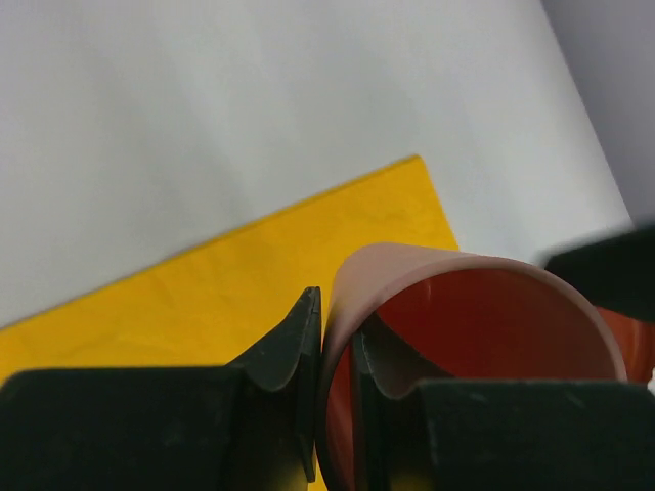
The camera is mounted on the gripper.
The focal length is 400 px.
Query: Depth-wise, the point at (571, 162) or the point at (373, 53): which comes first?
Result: the point at (373, 53)
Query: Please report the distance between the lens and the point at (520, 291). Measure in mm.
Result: 140 mm
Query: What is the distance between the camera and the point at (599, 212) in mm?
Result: 510 mm
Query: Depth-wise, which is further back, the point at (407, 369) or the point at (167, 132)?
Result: the point at (167, 132)
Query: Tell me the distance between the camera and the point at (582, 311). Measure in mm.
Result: 117 mm
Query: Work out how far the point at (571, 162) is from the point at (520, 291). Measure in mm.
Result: 445 mm
